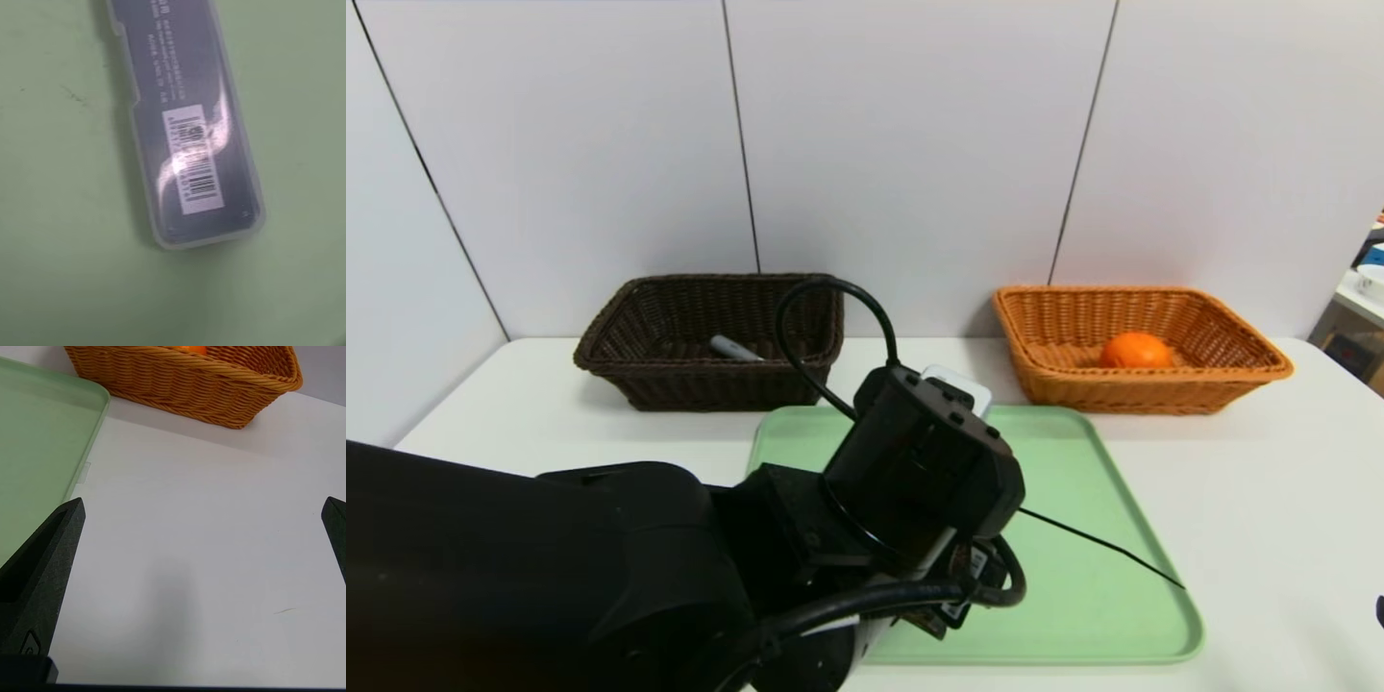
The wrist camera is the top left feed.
dist the surface at column 223, row 51 to the surface at column 301, row 197? Measure in cm.
Around 5.5 centimetres.
40 centimetres — is the surface at column 223, row 51 closer than that to the camera? True or false?
true
Estimate the camera's range to the surface at column 149, row 308. Measure in cm.
19.9 centimetres.
The surface at column 146, row 166 is how far from the camera? Measure in cm.
19.2 centimetres from the camera.
